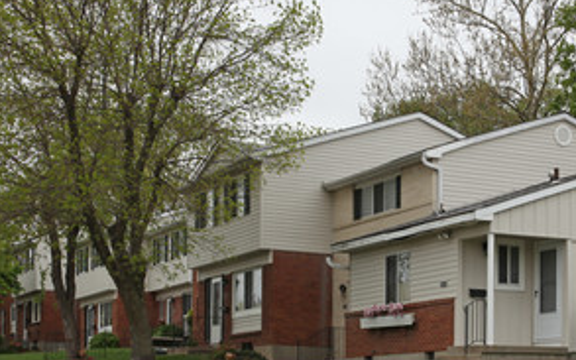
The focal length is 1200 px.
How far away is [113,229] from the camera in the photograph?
3276cm

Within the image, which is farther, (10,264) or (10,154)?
(10,264)

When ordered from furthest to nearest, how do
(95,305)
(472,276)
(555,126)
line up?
(95,305) → (555,126) → (472,276)

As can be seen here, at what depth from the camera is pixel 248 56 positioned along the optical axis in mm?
32319

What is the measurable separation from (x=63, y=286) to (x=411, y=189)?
14.6 m

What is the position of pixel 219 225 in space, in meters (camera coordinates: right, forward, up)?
(-2.25, 39.78, -1.50)

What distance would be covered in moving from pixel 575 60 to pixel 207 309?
1610cm

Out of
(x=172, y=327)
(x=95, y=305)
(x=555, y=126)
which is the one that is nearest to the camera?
(x=555, y=126)

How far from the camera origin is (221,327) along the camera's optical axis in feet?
135

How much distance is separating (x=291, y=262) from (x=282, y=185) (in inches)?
94.7

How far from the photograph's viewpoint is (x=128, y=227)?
110ft

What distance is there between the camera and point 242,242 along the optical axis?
3827 centimetres

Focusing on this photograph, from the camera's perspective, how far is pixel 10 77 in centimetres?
3147

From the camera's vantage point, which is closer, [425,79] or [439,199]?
[439,199]

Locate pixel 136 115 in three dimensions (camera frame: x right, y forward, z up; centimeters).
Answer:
(-386, 3140, 165)

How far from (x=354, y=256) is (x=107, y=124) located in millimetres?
8017

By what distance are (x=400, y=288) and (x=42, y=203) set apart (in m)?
9.48

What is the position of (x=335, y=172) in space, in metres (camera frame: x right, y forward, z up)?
(1.51, 38.38, 0.25)

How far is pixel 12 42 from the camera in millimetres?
30762

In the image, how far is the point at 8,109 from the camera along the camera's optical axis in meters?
31.5

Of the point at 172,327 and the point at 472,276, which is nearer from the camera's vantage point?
the point at 472,276

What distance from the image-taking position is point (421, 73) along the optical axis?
5009 cm

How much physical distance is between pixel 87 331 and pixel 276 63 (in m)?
31.4
